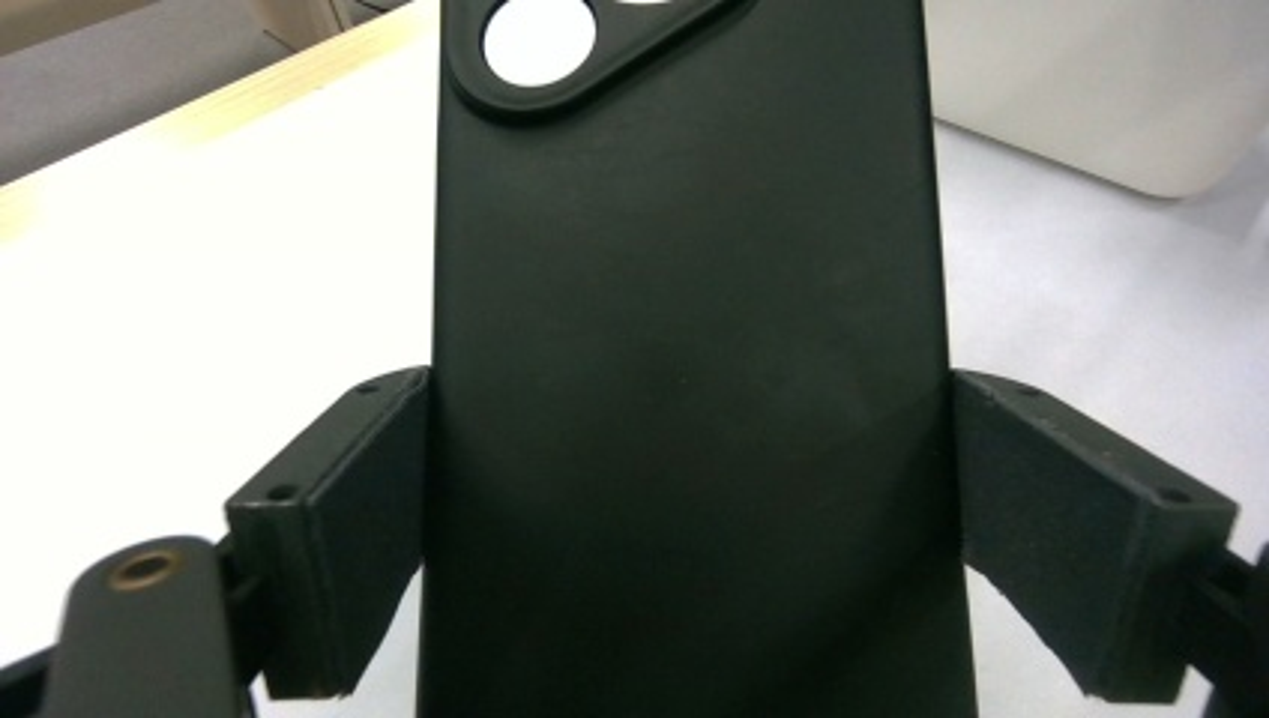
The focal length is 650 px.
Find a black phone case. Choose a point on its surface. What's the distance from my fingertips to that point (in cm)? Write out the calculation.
Where the fingertips would meet: at (690, 402), depth ≈ 11.4 cm
Black phone case: at (692, 545), depth ≈ 8.7 cm
Forward = object depth - fingertip depth = 8.7 - 11.4 = -2.7 cm
Right of the fingertips ≈ -0.2 cm
Down from the fingertips ≈ 1.8 cm
Total distance = √(forward² + right² + down²) = √((-2.7)² + (-0.2)² + 1.8²) = 3.3 cm
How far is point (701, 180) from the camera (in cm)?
9.0
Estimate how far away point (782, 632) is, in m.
0.086
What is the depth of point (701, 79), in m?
0.091
